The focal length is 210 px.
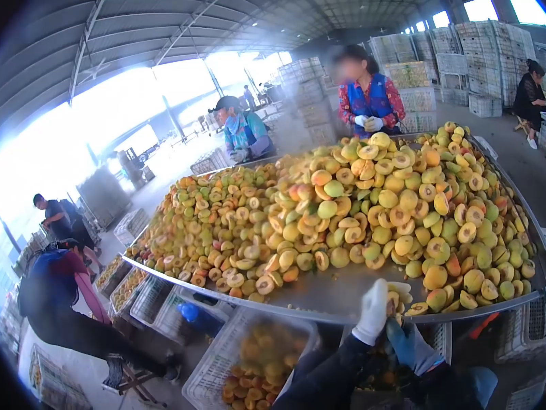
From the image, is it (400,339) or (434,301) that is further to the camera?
(434,301)

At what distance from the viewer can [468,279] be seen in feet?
1.05

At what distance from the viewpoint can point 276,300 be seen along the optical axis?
61.1 centimetres

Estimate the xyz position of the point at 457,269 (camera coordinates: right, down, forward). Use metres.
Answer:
(0.460, 0.166, 0.354)

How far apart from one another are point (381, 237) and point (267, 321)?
2.188ft

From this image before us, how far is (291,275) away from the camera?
0.64 m

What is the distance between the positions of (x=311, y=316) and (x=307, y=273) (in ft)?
0.52

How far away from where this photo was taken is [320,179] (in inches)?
25.32

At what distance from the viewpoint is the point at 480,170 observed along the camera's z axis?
0.47m

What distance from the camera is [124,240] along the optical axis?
1777 mm

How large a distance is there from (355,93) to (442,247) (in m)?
1.22

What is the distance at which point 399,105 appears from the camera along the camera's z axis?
3.602ft

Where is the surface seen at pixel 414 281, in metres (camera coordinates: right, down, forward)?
(0.397, 0.222, 0.466)

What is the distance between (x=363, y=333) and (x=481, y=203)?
520 millimetres

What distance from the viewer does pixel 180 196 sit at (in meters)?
1.09

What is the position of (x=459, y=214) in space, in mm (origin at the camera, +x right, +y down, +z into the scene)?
(508, 28, 402)

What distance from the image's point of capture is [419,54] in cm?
366.0

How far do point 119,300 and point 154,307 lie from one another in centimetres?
32.8

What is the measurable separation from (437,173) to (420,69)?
1.94m
